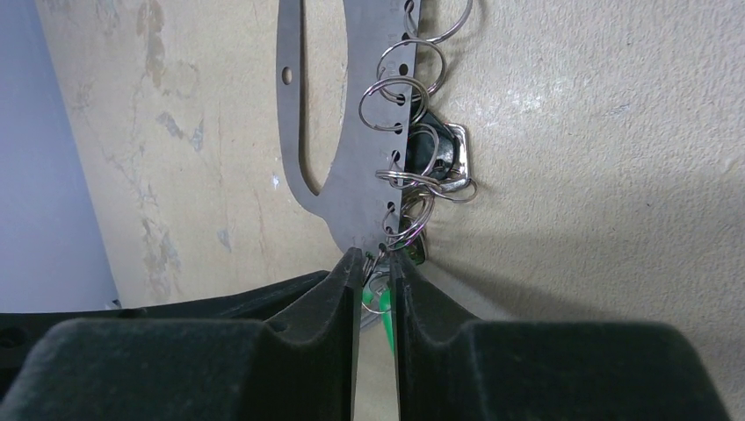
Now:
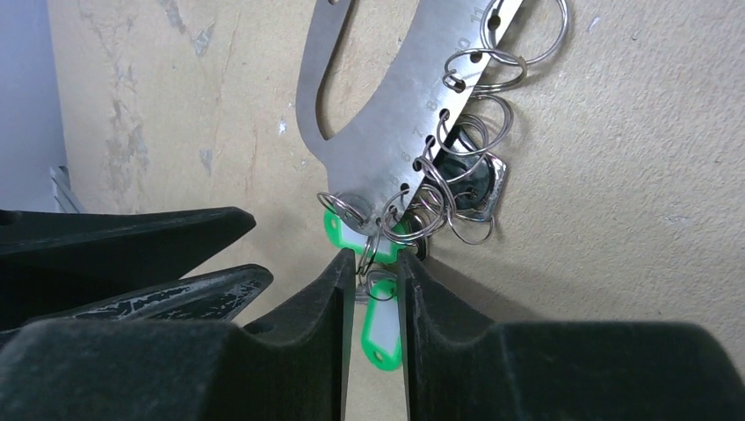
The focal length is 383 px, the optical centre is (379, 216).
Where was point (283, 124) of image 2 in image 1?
[275, 178]
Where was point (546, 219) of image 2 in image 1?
[513, 162]
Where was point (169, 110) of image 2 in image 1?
[185, 208]
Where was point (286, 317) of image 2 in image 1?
on the gripper
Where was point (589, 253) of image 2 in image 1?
[562, 176]
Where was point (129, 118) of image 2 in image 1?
[157, 230]
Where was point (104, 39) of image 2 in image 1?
[125, 170]
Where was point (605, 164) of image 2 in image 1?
[541, 89]
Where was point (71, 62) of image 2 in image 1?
[105, 202]
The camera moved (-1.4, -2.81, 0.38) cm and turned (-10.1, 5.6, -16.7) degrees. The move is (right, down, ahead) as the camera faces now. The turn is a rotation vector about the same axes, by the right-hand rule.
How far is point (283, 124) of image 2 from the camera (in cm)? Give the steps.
Match in image 1: (275, 178)
Lens distortion: small
With the camera's turn undone = (275, 178) rotated by (10.1, -5.6, 16.7) degrees = (256, 70)
Parallax in y = 70 - 124 = -54 px
Pixels from centre = 70 - 216 = -146 px
Depth = (focal length * move down - pixels from centre * move ahead) / parallax = (383 * (-2.81) - (-146) * 0.38) / (-54) = (-1076.23 - (-55.48)) / (-54) = -1020.75 / (-54) = 18.9 cm
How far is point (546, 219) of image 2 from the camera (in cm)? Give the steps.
Match in image 1: (513, 162)
Lens distortion: small
With the camera's turn undone = (513, 162) rotated by (10.1, -5.6, 16.7) degrees = (496, 131)
Parallax in y = 131 - 219 = -88 px
Pixels from centre = 131 - 216 = -85 px
Depth = (focal length * move down - pixels from centre * move ahead) / parallax = (383 * (-2.81) - (-85) * 0.38) / (-88) = (-1076.23 - (-32.3)) / (-88) = -1043.93 / (-88) = 11.9 cm
